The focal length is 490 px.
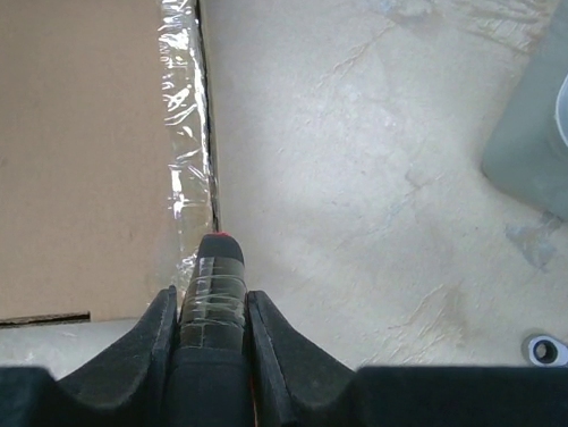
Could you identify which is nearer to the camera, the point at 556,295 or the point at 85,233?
the point at 85,233

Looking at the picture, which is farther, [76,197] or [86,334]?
[86,334]

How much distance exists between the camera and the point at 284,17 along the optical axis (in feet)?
1.023

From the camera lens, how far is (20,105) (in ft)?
0.764

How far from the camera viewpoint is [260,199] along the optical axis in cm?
29.9

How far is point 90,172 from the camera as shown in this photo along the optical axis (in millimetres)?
234

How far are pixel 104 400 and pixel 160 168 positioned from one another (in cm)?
18.1

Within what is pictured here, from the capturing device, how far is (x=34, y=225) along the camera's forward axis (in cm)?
22.7

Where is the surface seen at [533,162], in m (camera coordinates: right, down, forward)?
(0.117, -0.024, 0.249)

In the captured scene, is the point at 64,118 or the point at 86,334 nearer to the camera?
the point at 64,118

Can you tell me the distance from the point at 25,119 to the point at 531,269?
0.963ft

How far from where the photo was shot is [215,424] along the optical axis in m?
0.095

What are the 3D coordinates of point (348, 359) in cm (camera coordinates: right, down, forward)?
(3.6, 8.5, 29.4)

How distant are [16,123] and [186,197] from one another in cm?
9.7

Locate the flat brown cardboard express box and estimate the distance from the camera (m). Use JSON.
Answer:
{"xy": [5, 120], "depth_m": 0.232}

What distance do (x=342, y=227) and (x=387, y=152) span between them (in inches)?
2.09

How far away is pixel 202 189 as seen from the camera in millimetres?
225

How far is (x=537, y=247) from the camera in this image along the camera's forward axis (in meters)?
0.308

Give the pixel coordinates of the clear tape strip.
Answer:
(184, 98)
